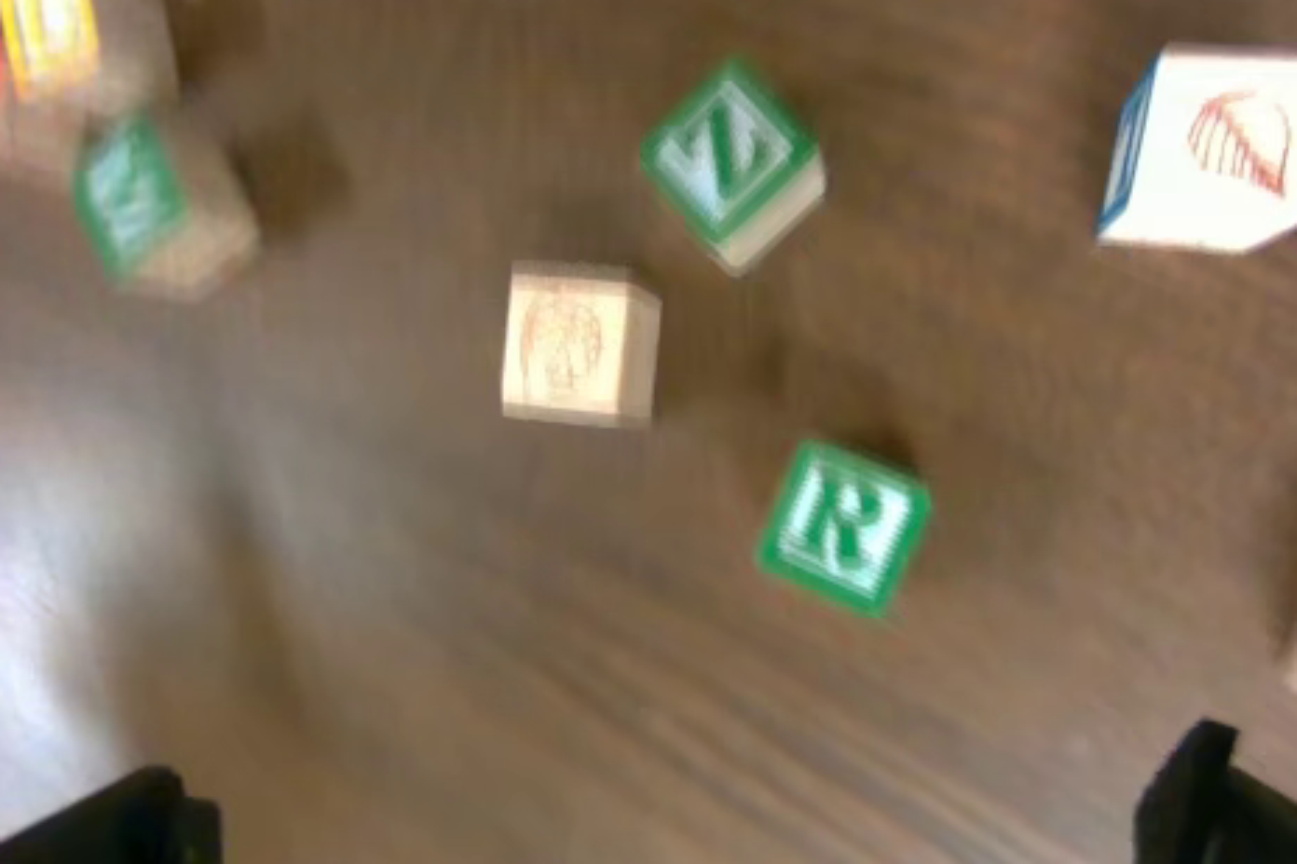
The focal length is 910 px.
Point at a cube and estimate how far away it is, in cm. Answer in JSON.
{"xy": [580, 331], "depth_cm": 21.0}
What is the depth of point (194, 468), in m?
0.280
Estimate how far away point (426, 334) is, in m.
0.255
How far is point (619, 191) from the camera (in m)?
0.237
